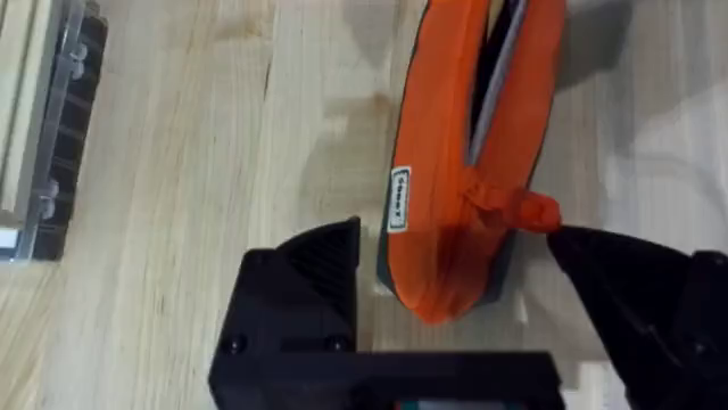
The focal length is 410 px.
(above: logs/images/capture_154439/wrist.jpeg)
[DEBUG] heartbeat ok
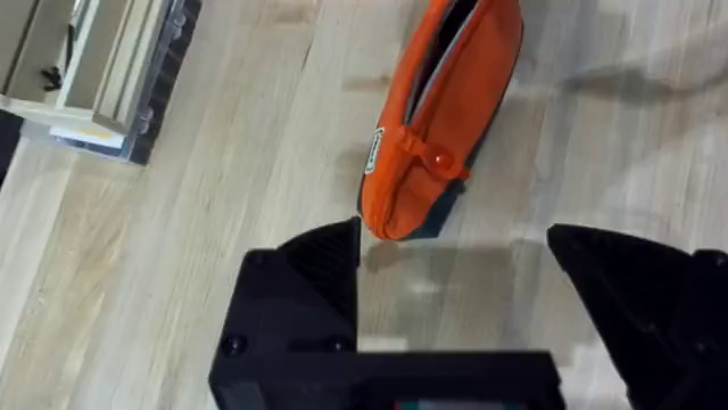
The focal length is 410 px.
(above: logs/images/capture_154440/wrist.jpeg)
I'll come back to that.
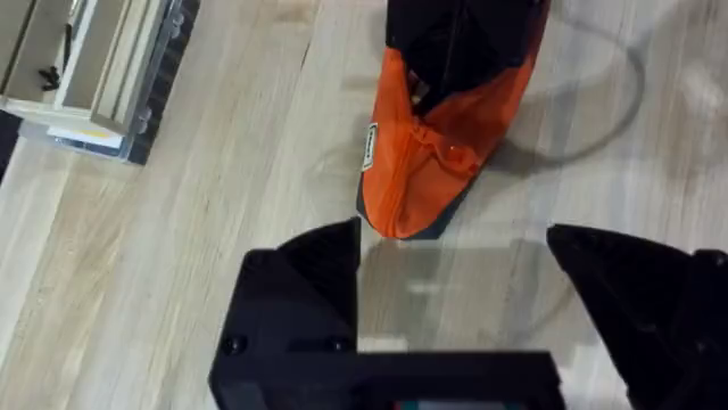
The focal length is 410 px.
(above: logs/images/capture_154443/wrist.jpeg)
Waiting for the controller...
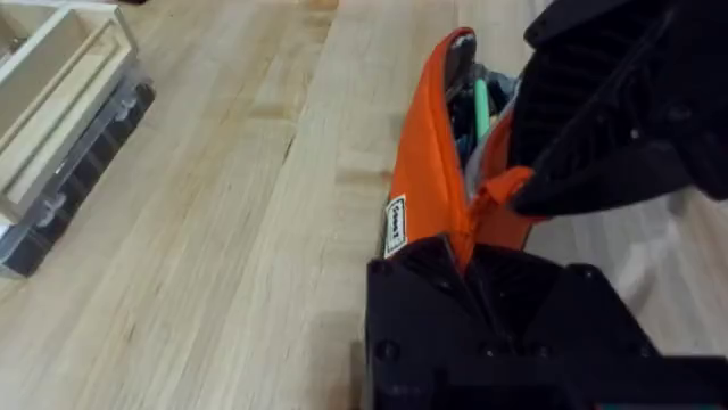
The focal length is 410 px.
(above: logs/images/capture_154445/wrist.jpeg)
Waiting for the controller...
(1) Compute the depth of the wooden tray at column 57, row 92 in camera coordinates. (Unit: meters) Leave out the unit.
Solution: 0.309
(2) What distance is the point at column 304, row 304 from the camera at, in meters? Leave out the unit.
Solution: 0.273
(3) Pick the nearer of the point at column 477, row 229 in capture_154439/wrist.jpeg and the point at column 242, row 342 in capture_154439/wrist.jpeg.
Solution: point at column 242, row 342 in capture_154439/wrist.jpeg
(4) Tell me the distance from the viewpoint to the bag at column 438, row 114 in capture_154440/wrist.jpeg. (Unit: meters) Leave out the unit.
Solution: 0.290
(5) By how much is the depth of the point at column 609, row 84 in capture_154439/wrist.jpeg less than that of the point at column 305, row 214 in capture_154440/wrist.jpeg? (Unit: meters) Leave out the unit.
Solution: 0.106
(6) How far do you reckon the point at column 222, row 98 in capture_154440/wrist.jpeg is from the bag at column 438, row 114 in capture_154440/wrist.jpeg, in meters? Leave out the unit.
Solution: 0.243
